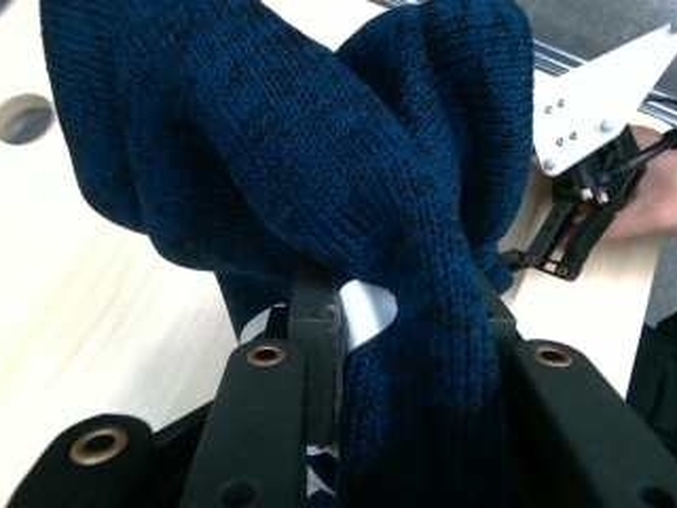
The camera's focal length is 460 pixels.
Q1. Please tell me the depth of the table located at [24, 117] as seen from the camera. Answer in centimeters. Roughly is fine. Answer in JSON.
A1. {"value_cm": 39}

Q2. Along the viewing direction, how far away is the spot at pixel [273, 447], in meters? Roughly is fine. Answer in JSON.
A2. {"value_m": 0.05}

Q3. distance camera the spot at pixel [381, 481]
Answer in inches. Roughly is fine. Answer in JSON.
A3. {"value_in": 3}

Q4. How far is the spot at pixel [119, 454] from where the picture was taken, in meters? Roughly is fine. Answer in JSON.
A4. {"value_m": 0.06}

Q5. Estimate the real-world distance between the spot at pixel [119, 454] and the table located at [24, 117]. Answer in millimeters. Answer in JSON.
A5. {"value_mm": 428}

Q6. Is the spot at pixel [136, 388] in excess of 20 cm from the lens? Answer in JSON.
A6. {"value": true}

